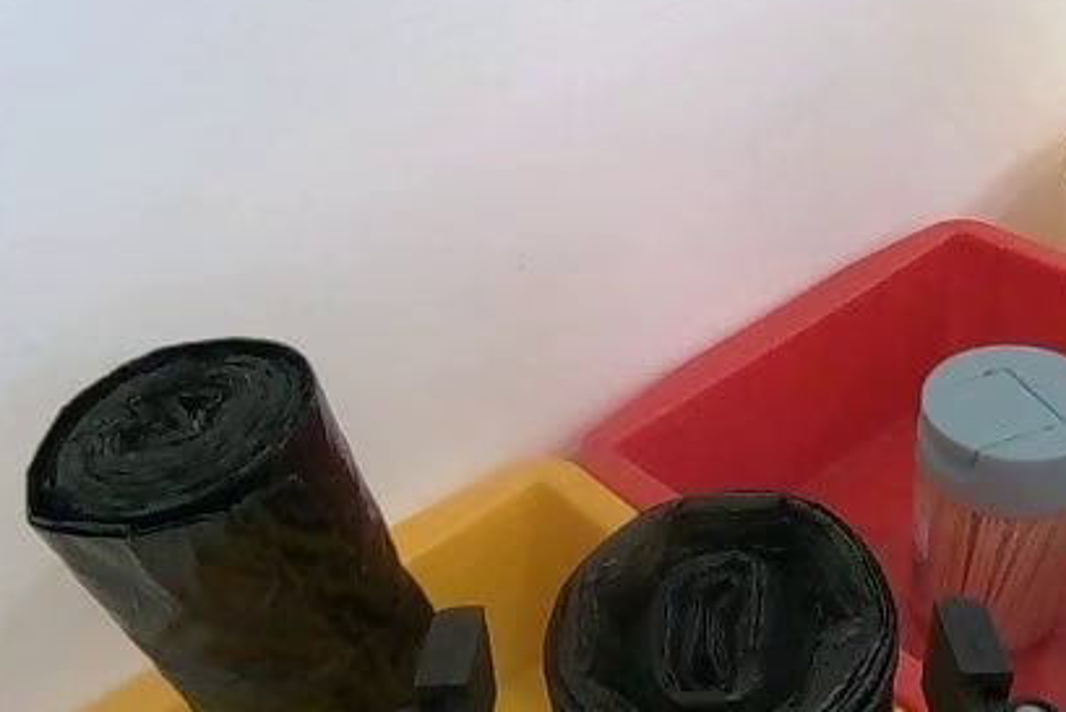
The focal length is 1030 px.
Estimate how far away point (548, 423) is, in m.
0.306
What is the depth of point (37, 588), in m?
0.221
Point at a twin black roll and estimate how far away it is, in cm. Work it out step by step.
Location: (199, 491)
Edge pixels: (148, 653), (361, 478)
Size in the image = √((361 - 148)² + (653 - 478)²) = 276 px
Actual size ≈ 4.3 cm
Distance from the camera = focal length · actual size / size in the image = 1030 · 4.3 / 276 = 16.0 cm
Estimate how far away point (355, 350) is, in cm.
25.1
